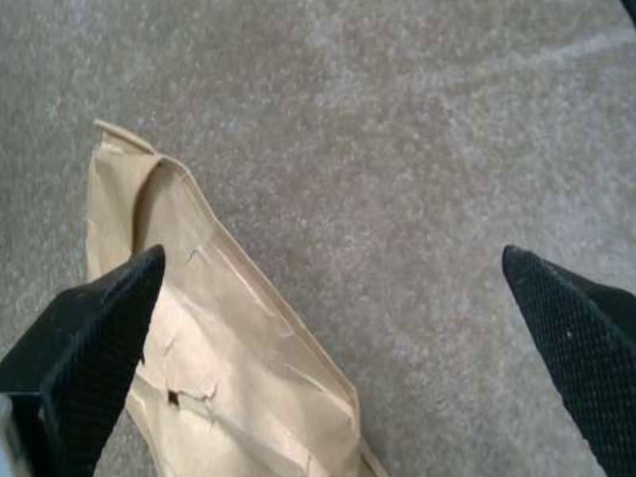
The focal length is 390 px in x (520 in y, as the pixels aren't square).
the tan bag near (x=236, y=365) distance to camera:
172 mm.
the point at (x=578, y=109) depth (from camera):
314 mm.
the point at (x=560, y=323) observed depth:
96 mm.
